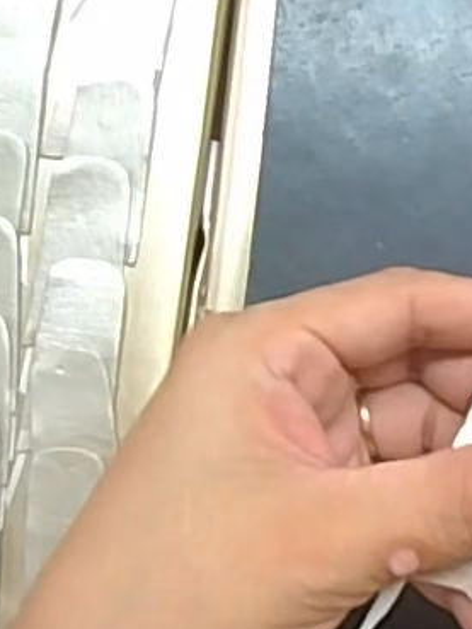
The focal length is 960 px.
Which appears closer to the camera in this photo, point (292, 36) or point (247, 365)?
point (247, 365)

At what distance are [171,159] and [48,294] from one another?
0.07 metres

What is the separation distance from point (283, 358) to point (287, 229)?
14.4 centimetres

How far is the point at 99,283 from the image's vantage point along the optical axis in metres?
0.35

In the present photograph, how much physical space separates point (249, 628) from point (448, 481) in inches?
1.78

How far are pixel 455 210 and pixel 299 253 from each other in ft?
0.18

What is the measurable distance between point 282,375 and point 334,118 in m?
0.16

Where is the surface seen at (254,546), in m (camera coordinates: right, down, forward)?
(0.003, 0.042, 0.181)

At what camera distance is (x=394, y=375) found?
0.22m

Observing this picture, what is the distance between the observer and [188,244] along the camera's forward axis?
35.7cm

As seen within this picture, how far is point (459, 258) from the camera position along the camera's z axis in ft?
1.07

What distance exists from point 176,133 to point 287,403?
0.18m

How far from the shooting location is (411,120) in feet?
1.07

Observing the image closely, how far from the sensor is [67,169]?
349 millimetres

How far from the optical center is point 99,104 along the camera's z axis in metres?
0.35

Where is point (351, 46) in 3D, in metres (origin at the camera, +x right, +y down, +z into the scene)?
(0.041, -0.094, 0.330)

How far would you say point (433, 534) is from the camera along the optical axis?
0.18m

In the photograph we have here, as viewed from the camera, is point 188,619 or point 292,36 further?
point 292,36

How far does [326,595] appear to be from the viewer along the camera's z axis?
0.591 ft

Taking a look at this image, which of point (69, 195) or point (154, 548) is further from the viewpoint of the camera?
point (69, 195)

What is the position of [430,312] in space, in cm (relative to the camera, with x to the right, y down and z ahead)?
(4.1, -0.1, 20.1)
